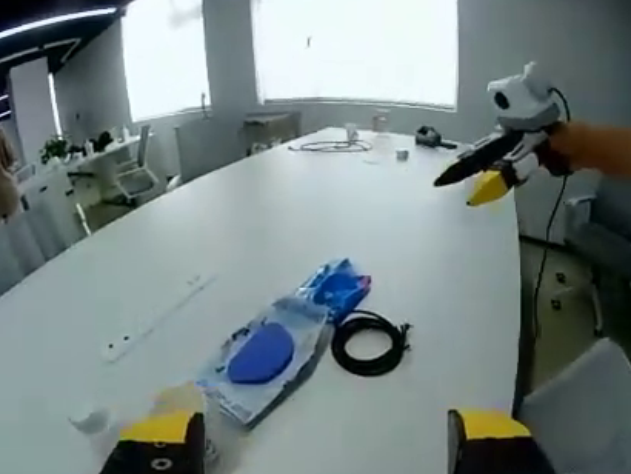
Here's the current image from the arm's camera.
Relative to the camera, the point at [334, 228] sits at a depth of 0.8 m.
The distance from the camera to the white bench at pixel [287, 199] is 1.0 m.
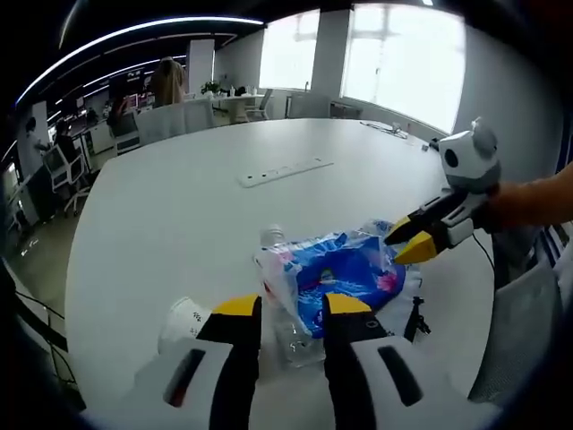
Relative to the camera, the white paper cup at pixel [182, 321] sits at a depth of 0.1 m.
The distance from the camera to the point at [288, 59] is 2.9 m.
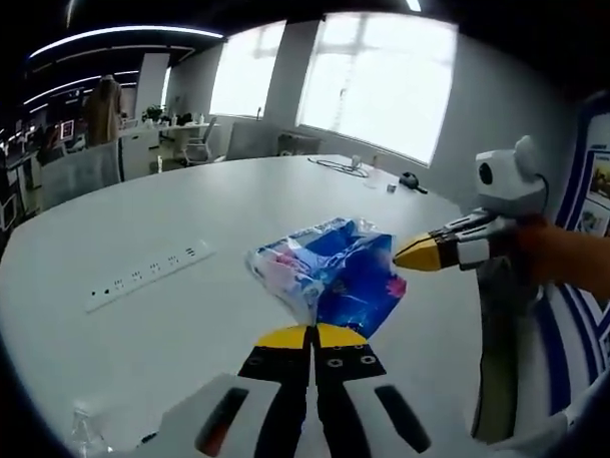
Relative to the camera, the white round table at pixel [167, 223] sits at a depth of 0.4 m.
The distance from the camera to the white power strip at pixel [147, 275] is 0.3 m.
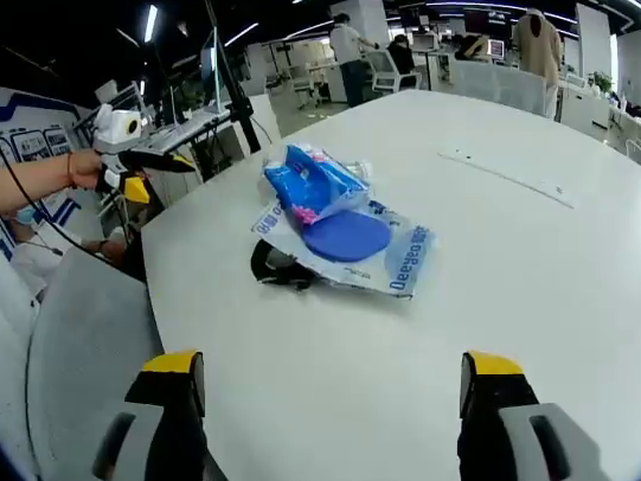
Relative to the camera, the point at [248, 300] sits at a depth of 0.3 m.
The distance from the camera to the packet at pixel [316, 183] is 0.3 m.
